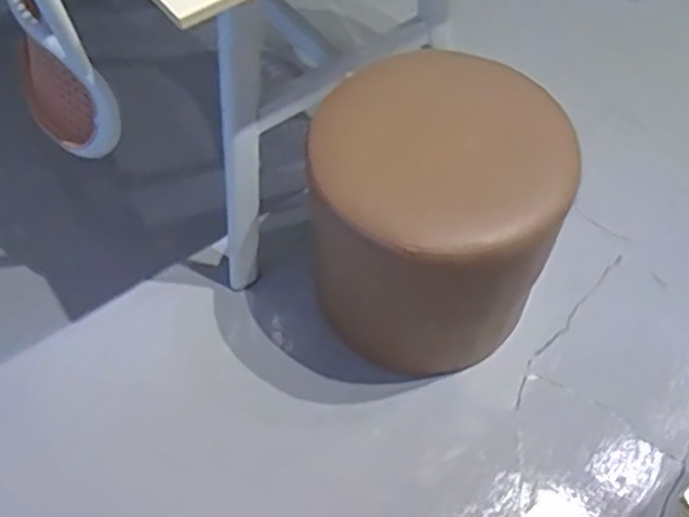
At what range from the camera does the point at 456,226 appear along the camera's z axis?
3.321 ft

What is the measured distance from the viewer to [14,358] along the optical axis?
132.8cm

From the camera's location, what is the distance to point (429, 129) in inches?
40.92

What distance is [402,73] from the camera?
1.065 metres

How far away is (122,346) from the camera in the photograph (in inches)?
53.98

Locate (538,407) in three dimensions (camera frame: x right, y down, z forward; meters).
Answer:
(0.344, 0.264, 1.285)

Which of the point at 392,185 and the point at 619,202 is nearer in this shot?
the point at 392,185

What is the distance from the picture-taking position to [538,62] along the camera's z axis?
2.006 m

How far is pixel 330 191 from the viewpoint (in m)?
1.038

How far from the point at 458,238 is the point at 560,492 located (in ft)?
1.661

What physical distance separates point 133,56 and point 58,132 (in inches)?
22.06

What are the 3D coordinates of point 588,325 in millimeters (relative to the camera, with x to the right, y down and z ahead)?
(462, 126, 1368)

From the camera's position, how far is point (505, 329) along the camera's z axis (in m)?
1.288

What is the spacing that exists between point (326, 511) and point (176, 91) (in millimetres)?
944

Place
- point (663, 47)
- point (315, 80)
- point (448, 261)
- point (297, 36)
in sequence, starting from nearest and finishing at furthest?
1. point (448, 261)
2. point (315, 80)
3. point (297, 36)
4. point (663, 47)

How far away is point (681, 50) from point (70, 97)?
5.236 ft

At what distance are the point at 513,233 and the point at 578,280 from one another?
0.444 meters

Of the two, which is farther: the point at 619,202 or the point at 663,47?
the point at 663,47

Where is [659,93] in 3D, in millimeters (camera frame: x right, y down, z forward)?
(872, -457, 2006)

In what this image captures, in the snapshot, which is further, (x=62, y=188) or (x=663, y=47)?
(x=663, y=47)

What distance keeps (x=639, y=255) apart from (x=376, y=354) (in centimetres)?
58.3

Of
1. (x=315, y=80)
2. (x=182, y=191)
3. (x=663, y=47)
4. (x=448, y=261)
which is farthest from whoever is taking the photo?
(x=663, y=47)

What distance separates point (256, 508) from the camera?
1259 mm
